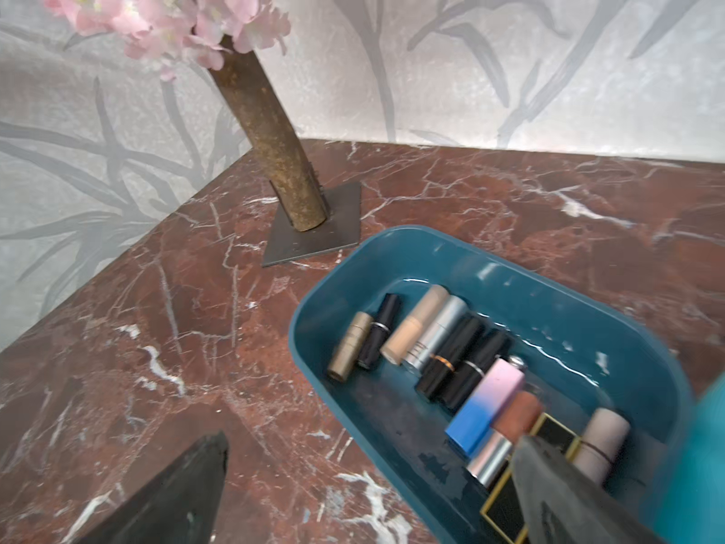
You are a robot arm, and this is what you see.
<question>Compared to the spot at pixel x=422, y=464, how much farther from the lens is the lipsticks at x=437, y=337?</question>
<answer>0.042m</answer>
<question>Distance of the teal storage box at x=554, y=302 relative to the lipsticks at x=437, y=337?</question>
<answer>0.094m</answer>
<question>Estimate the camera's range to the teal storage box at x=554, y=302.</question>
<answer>0.219m</answer>
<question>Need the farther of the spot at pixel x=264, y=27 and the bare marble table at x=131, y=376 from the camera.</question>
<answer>the bare marble table at x=131, y=376</answer>
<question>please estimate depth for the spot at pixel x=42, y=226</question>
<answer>0.544m</answer>
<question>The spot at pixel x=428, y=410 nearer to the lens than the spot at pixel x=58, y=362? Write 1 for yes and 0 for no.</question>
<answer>1</answer>
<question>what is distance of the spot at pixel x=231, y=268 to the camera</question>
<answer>0.454m</answer>
